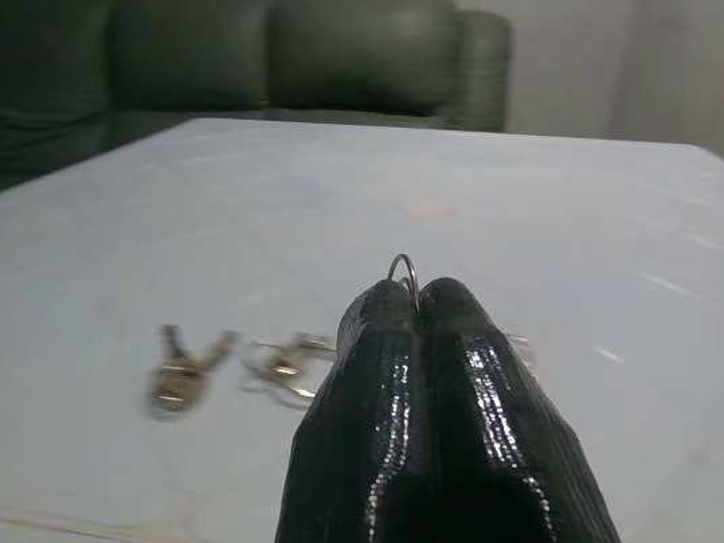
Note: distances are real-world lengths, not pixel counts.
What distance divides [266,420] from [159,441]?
0.042 metres

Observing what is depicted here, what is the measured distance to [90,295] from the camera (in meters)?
0.321

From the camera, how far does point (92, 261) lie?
366mm

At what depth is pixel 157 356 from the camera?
264mm

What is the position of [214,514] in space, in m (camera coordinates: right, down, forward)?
(-0.050, 0.083, 0.186)

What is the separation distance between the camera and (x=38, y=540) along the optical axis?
0.573 feet

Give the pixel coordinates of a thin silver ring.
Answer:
[400,270]

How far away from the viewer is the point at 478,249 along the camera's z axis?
404 millimetres

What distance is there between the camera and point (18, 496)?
7.49 inches

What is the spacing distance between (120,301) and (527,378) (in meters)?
0.291

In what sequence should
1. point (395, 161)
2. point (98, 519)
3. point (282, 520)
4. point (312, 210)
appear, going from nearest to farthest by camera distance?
1. point (282, 520)
2. point (98, 519)
3. point (312, 210)
4. point (395, 161)

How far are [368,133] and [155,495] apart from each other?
2.363 feet

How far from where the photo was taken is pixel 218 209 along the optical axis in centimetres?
47.0

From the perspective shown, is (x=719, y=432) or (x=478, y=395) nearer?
(x=478, y=395)

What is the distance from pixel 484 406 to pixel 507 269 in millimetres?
320

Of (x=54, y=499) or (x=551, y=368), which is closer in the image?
(x=54, y=499)

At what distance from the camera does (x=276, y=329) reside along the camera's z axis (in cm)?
28.9

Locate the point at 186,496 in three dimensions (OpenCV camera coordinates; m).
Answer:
(-0.062, 0.079, 0.192)

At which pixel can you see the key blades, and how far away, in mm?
[183, 370], 251 mm
